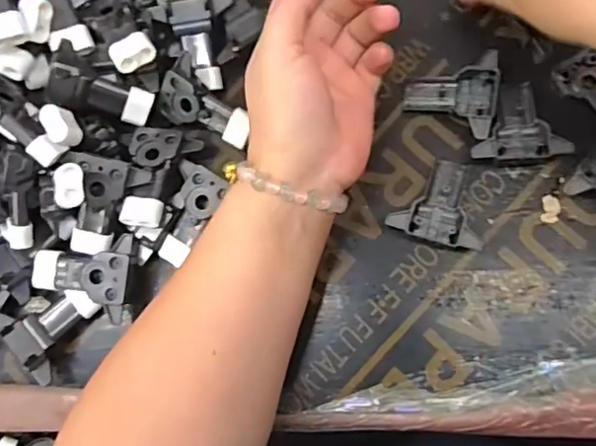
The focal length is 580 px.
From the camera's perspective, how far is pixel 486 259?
368mm

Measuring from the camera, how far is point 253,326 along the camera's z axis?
1.056 feet

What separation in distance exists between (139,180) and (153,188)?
11mm

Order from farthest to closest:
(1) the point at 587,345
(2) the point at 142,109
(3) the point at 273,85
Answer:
(2) the point at 142,109 → (1) the point at 587,345 → (3) the point at 273,85

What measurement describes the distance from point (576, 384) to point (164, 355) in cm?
24.3

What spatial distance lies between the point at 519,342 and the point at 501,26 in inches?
8.29

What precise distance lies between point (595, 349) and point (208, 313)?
9.18 inches

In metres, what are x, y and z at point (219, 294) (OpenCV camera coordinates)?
(-0.043, 0.039, 0.314)

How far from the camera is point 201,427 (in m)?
0.31

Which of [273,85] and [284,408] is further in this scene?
[284,408]

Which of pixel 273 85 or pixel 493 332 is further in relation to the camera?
pixel 493 332

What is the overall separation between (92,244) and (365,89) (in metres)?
0.20

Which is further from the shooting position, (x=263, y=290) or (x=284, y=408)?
(x=284, y=408)

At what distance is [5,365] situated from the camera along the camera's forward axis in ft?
1.31

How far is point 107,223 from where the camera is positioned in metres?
0.38

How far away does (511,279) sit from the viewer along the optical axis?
1.194ft

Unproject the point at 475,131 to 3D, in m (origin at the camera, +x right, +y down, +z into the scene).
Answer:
(0.112, -0.058, 0.365)

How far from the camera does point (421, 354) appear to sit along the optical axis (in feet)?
1.20

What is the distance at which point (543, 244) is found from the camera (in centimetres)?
36.6

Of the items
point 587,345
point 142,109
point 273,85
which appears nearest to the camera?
point 273,85

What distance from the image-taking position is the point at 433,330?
1.205 feet

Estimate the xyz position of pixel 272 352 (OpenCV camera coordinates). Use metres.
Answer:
(-0.015, 0.076, 0.336)

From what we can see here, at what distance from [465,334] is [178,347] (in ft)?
0.58
